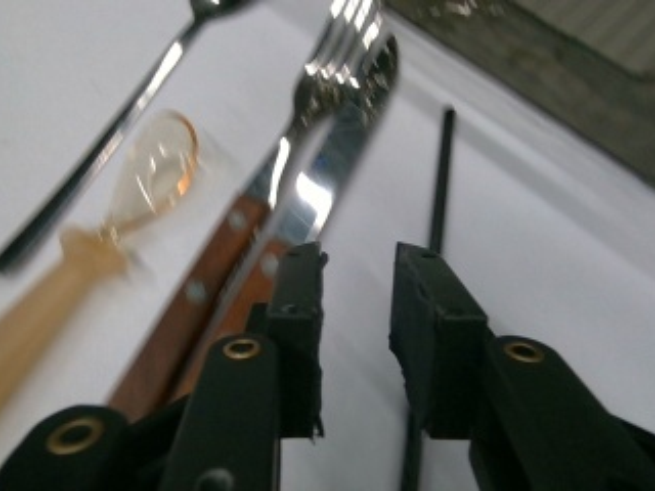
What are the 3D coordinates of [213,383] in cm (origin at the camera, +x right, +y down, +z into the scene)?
(-1.6, 1.9, 6.2)

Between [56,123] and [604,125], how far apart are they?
0.205 meters

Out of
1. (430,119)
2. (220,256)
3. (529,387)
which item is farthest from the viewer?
(430,119)

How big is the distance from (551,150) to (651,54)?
0.042 metres

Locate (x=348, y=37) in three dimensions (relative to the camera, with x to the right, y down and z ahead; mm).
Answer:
(9, -85, 181)

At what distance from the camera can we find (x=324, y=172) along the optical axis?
6.26 inches

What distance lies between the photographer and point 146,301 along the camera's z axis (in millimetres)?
144

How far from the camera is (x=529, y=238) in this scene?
0.153m

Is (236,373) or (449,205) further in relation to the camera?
(449,205)

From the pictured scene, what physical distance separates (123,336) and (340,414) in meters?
0.073

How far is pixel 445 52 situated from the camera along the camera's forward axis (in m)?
0.186

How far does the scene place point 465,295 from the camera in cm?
7.9

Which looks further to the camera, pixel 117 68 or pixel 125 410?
pixel 117 68

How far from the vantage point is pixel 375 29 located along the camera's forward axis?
0.608 ft

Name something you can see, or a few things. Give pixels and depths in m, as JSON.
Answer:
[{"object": "black chopstick", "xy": [443, 185], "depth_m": 0.161}, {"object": "knife", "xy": [330, 195], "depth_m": 0.155}]

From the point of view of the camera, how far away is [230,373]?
0.210 ft

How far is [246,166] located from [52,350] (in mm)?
89

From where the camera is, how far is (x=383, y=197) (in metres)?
0.159
